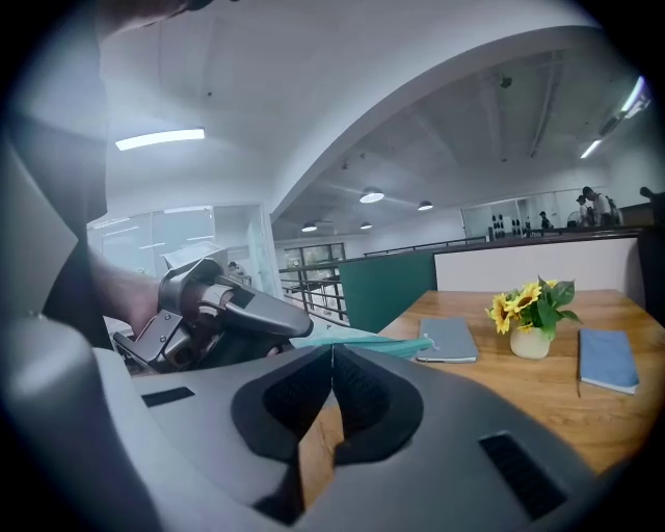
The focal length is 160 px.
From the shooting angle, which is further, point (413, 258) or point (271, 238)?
point (271, 238)

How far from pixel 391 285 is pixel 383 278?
6.3 cm

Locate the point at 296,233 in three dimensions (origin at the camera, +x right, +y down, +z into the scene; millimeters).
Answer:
(-1182, -1058, 4813)

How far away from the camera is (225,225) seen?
2.869m

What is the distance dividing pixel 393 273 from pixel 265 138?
3057mm

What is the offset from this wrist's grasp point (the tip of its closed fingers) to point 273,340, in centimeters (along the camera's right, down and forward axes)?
(-4.8, 1.4, 2.5)

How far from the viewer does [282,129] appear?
6.635ft

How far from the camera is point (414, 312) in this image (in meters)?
0.601

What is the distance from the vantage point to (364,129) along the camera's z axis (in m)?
1.168

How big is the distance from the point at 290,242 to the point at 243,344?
4832 mm

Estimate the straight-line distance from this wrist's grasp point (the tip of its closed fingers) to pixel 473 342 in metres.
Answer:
0.441

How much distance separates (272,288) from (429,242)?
17.115ft

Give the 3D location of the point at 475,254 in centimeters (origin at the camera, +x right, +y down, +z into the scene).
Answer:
(66.2, -6.0, 58.8)

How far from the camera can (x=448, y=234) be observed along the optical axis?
478.3cm

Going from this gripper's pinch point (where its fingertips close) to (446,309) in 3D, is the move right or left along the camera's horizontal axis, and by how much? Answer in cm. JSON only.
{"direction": "right", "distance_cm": 46.2}

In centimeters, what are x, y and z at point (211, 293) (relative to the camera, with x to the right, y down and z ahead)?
(-11.6, 2.5, 12.5)

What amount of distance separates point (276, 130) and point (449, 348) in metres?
3.272

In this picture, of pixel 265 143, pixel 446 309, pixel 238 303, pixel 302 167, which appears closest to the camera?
pixel 238 303

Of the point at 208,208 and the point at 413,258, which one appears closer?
the point at 413,258

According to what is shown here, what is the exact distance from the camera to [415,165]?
3.469 metres

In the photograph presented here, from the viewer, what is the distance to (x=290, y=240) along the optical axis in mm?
4730

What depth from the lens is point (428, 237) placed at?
5.067 meters

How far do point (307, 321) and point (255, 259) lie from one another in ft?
12.050

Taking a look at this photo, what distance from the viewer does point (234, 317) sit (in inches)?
4.63

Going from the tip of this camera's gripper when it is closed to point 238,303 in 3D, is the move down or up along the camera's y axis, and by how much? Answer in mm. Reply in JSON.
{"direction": "up", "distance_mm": 21}

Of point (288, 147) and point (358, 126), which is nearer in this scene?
point (358, 126)

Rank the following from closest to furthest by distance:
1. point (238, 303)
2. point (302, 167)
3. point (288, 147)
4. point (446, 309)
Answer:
point (238, 303) → point (446, 309) → point (302, 167) → point (288, 147)
